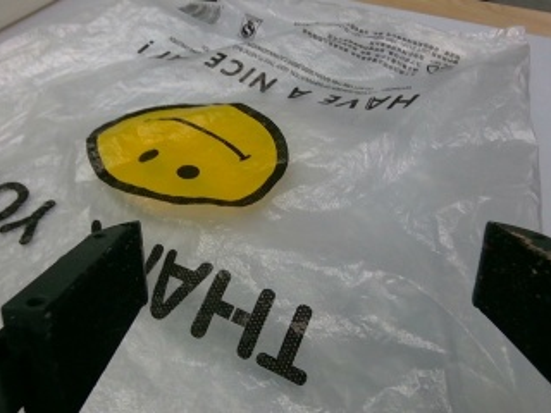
Checking: how far is the spot at pixel (472, 123) from my camera right now? Tell me briefly.
Answer:
229 millimetres, roughly.
If you measured from the camera, would the spot at pixel (281, 93) or the spot at pixel (284, 147) be closer? Tell me briefly.
Answer:
Should be the spot at pixel (284, 147).
Not the pixel distance, the real one: how far is the spot at pixel (472, 123) from the spot at pixel (284, 147)? Tell me briefly.
Answer:
approx 117 millimetres
Camera-to-spot at pixel (405, 300) range? Answer in a sentence.
Answer:
I'd say 162 millimetres.
What's the distance from my viewpoint to the spot at pixel (121, 369)? Tell me briefly.
Answer:
Close to 146 millimetres.
how far is it the spot at pixel (281, 93) to the spot at pixel (121, 369)
Tell me briefly.
Answer:
Around 184 millimetres, point to point.
